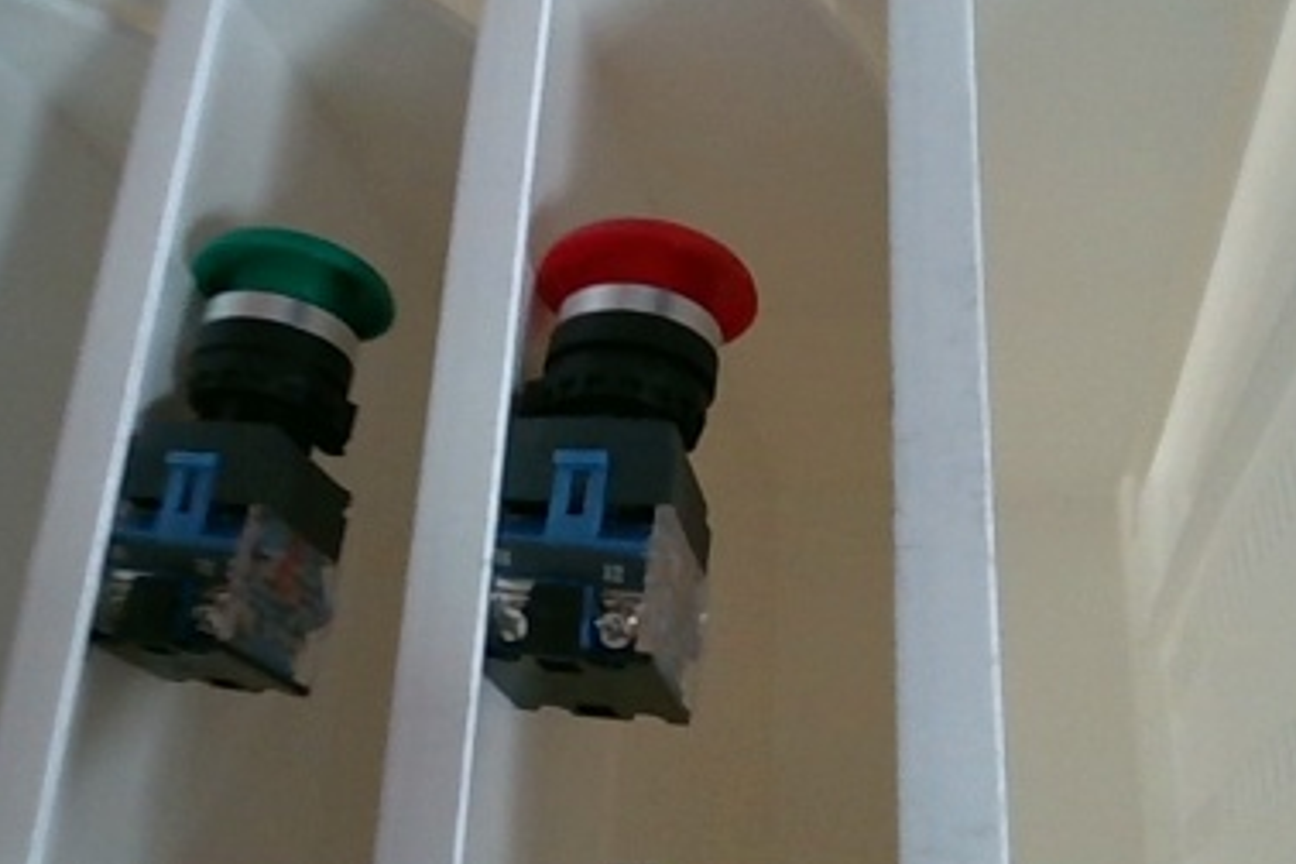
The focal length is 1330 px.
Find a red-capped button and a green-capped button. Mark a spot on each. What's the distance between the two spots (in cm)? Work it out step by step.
Red-capped button: pixel (636, 248), depth ~ 21.8 cm
Green-capped button: pixel (255, 258), depth ~ 23.0 cm
Offset in the image plane ~ 6.4 cm
Depth offset = 23.0 - 21.8 = 1.2 cm
Total distance = sqrt(offset in the image plane**2 + depth offset**2) = sqrt(6.4**2 + 1.2**2) = 6.5 cm
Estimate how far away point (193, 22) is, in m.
0.24
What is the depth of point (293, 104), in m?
0.26
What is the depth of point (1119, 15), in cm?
24.7
